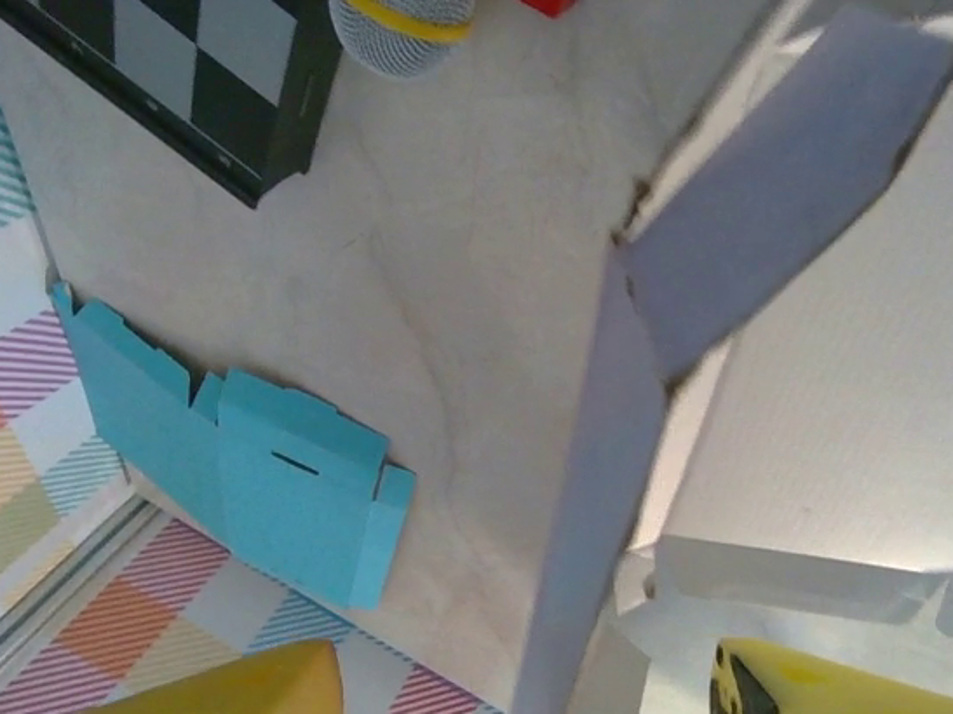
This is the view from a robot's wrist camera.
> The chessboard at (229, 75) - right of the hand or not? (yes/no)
no
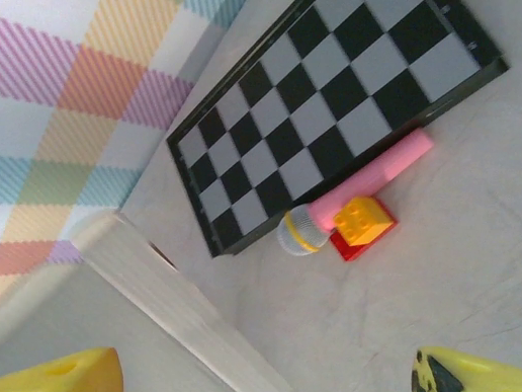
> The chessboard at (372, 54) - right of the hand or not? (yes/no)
yes
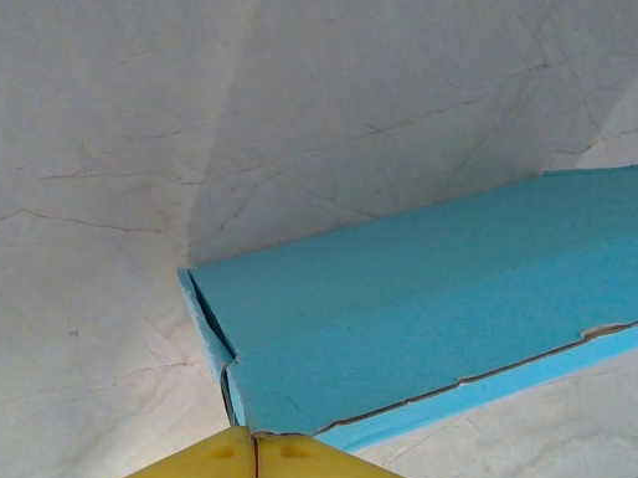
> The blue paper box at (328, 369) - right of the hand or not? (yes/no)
yes
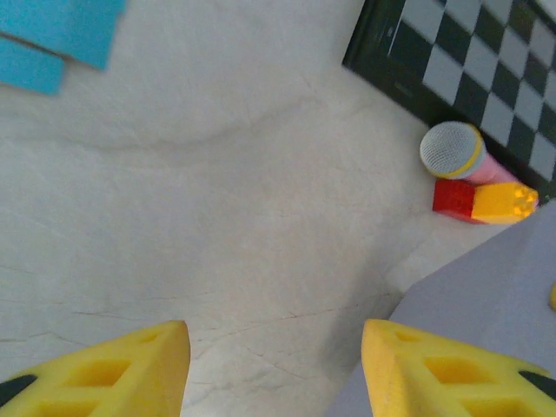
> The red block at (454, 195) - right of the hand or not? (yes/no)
yes
